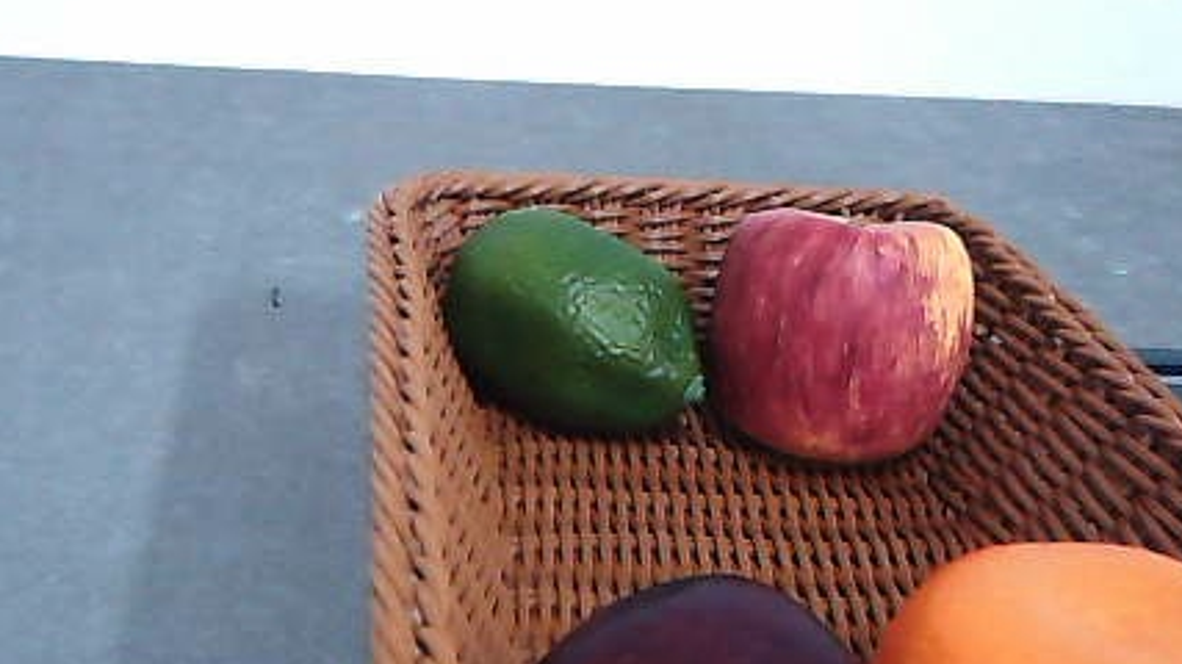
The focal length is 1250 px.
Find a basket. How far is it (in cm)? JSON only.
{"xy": [513, 524], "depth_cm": 33.6}
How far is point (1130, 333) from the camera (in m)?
0.487
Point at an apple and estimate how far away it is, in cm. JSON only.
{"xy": [840, 330], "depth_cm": 33.0}
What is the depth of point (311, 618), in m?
0.316
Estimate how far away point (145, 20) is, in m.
0.677
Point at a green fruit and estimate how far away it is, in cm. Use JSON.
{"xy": [568, 322], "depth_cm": 34.8}
